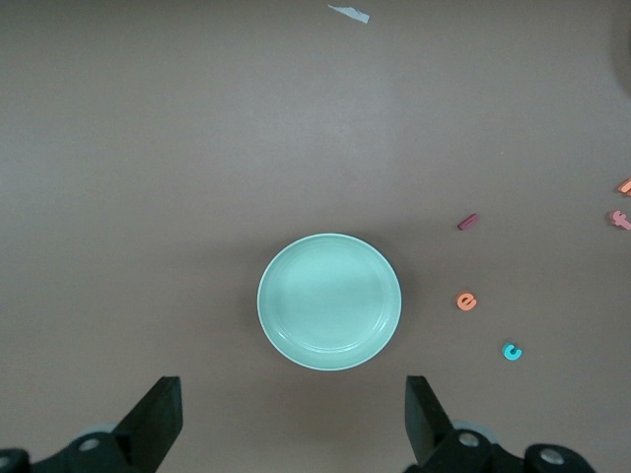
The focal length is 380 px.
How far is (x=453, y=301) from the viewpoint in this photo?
545 mm

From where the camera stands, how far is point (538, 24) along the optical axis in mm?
481

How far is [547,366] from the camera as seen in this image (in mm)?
559

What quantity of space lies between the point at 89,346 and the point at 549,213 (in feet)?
2.268

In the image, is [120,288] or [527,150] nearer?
[527,150]

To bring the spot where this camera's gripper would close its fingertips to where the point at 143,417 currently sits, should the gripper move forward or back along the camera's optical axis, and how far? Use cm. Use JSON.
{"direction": "back", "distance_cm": 4.6}

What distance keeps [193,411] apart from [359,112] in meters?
0.502

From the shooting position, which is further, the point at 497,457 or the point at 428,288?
the point at 428,288

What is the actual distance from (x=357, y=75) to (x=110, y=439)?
1.599ft

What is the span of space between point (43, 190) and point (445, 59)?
22.57 inches

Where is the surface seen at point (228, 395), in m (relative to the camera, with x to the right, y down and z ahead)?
(-0.137, 0.235, 0.577)

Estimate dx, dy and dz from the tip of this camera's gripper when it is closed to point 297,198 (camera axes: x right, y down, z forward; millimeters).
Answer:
(-19, -120, 361)

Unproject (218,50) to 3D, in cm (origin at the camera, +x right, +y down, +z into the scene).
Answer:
(-13.0, -24.7, 49.4)

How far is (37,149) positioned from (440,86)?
550 millimetres

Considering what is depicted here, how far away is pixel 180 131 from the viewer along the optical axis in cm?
51.2

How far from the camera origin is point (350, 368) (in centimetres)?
56.6

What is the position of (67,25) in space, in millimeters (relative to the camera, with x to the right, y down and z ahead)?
(-325, -280, 492)

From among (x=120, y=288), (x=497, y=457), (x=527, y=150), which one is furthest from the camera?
(x=120, y=288)

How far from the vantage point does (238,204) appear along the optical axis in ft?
1.732

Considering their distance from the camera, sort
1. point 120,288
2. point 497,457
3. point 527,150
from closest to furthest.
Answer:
point 497,457 < point 527,150 < point 120,288

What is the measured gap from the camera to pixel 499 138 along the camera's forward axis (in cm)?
50.6

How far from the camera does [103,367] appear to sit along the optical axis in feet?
1.881

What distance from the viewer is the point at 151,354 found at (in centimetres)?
56.8

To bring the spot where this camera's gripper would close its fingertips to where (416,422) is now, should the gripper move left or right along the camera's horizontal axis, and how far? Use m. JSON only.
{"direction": "right", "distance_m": 0.045}

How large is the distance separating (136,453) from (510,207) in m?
0.527

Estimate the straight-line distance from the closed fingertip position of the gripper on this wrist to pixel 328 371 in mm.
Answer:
395

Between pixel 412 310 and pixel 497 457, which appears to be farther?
pixel 412 310
